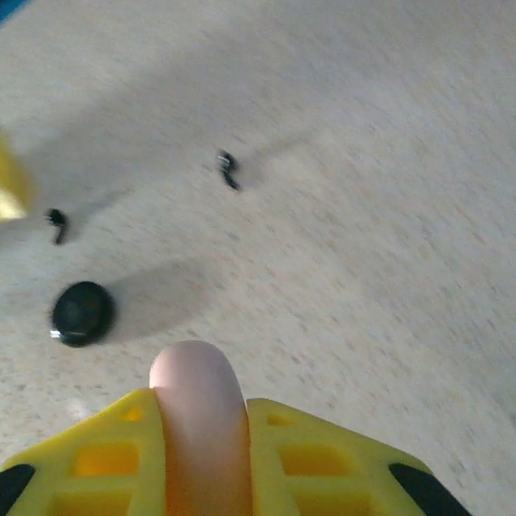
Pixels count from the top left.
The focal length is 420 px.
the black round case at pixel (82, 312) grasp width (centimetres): 4.6
